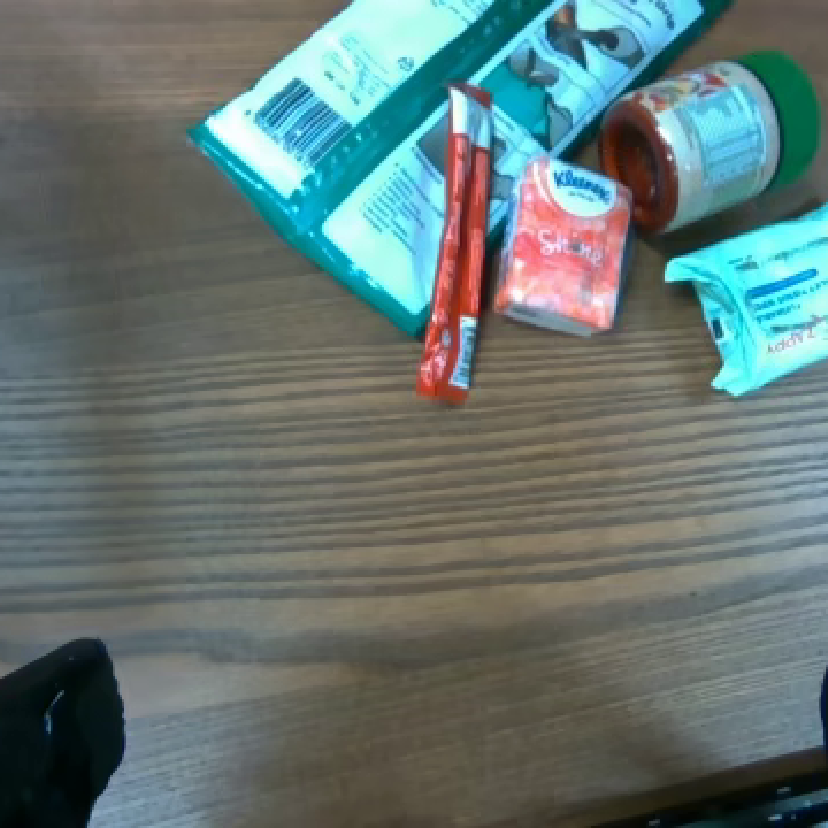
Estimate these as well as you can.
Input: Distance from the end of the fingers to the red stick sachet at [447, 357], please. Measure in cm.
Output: Something like 25.0 centimetres.
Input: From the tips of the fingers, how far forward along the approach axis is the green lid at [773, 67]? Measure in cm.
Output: 30.7 centimetres ahead.
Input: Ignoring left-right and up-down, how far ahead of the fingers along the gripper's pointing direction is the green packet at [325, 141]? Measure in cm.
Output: 29.5 centimetres forward.
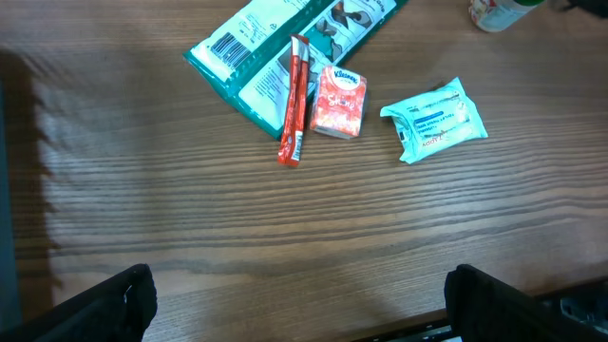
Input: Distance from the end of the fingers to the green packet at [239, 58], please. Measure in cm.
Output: Something like 30.6 centimetres.
